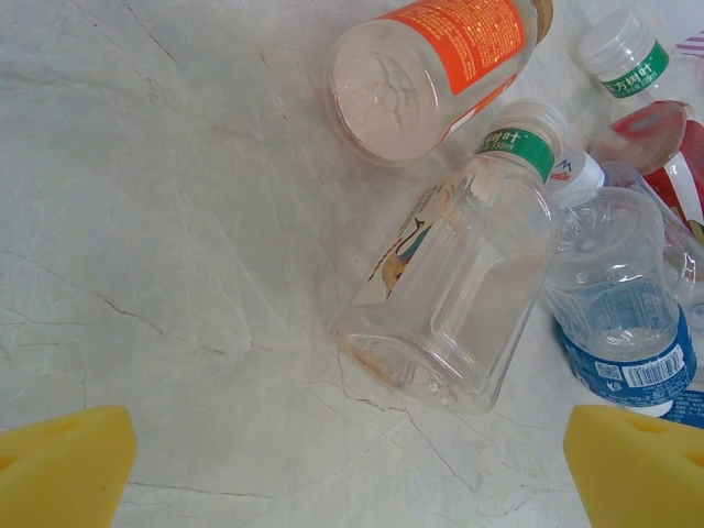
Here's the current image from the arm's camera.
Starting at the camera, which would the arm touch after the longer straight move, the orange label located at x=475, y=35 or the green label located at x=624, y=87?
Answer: The green label.
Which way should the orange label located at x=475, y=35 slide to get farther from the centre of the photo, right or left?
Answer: Right.
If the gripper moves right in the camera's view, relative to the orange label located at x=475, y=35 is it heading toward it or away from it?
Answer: Toward it.
